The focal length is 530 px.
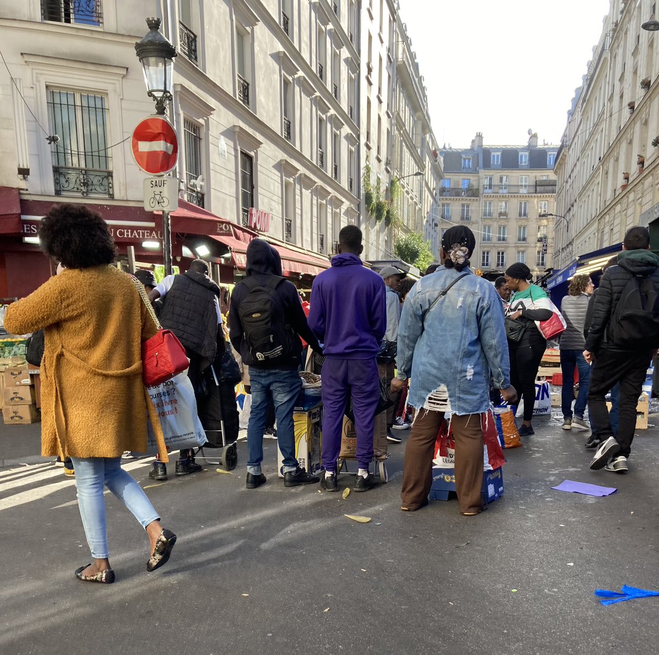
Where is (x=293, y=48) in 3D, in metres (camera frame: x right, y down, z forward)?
(-1.20, -9.28, 17.59)

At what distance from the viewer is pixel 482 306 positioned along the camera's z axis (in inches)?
141

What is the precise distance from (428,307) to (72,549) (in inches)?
110

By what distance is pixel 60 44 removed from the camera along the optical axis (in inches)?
404

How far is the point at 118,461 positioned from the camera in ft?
9.73

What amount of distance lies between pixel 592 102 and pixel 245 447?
126 feet

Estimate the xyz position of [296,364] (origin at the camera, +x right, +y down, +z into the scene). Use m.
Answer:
(-0.27, 0.30, 4.34)

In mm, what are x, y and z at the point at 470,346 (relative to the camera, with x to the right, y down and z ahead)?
(964, 128, 3619)

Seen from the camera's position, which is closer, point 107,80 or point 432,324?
point 432,324

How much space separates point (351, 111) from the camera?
83.9 feet

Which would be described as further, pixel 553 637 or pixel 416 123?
pixel 416 123

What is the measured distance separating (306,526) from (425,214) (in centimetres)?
5086

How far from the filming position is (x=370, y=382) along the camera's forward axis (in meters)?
4.22

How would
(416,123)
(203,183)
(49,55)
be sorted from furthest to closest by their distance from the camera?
(416,123), (203,183), (49,55)

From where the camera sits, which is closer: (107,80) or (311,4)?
(107,80)

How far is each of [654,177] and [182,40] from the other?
15631mm

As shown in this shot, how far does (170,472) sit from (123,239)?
6650 mm

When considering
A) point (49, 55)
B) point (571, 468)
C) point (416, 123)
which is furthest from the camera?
point (416, 123)

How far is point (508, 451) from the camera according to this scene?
5.43m

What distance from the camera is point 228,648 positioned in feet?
7.38

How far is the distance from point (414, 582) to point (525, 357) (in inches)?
146

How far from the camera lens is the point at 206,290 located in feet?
15.4

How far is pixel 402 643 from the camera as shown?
2268mm
